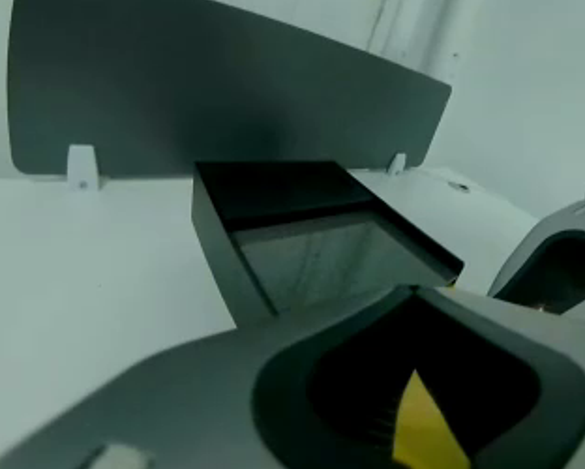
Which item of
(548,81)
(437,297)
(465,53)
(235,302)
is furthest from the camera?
(465,53)

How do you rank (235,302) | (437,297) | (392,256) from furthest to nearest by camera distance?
(392,256) → (235,302) → (437,297)

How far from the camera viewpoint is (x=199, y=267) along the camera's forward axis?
328 millimetres

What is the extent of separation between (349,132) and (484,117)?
0.479m

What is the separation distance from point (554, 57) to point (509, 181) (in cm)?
39.2

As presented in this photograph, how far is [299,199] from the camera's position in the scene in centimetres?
32.7

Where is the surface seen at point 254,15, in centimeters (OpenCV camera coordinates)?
(-7.3, -27.1, 31.5)

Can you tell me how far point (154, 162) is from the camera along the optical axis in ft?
1.336

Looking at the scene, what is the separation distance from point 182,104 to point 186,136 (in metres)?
0.046

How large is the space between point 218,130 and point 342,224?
0.230 meters

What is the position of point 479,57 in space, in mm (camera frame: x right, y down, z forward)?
(520, -513, 590)

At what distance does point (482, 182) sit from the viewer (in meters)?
0.713

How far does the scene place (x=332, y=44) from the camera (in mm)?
378

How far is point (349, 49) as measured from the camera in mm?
393

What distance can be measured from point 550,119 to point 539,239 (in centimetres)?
65.9

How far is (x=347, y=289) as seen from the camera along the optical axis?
251 mm

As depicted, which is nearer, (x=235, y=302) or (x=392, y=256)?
(x=235, y=302)

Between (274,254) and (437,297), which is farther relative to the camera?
(274,254)

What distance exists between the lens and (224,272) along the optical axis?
0.914ft

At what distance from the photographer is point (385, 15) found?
0.472m

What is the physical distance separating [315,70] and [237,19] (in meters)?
0.144

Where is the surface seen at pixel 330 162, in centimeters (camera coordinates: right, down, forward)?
(5.4, -10.6, 42.1)
